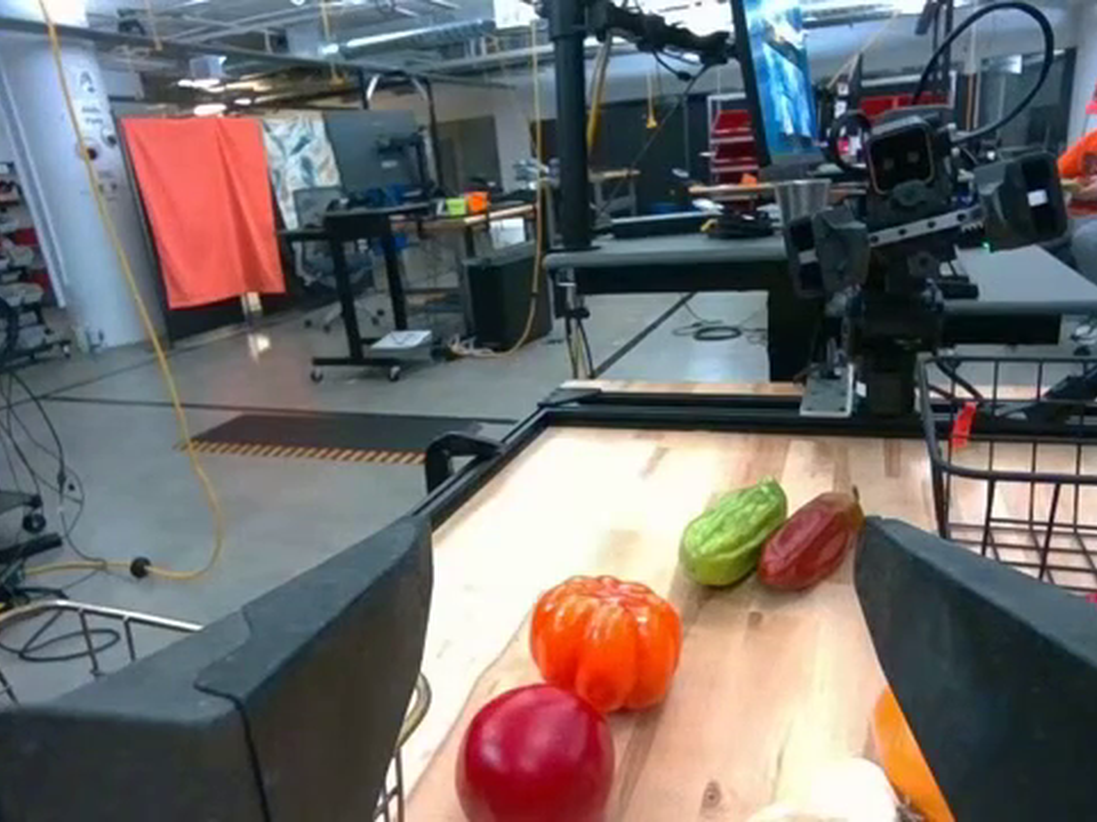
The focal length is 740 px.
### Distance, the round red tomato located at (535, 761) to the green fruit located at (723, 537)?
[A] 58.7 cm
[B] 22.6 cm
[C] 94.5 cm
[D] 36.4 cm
[B] 22.6 cm

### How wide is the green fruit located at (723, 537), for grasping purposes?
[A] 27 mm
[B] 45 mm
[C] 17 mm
[B] 45 mm

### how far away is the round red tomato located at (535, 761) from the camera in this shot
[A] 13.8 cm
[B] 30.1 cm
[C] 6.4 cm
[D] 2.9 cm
[B] 30.1 cm

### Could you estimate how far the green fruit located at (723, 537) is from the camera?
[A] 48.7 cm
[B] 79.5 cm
[A] 48.7 cm

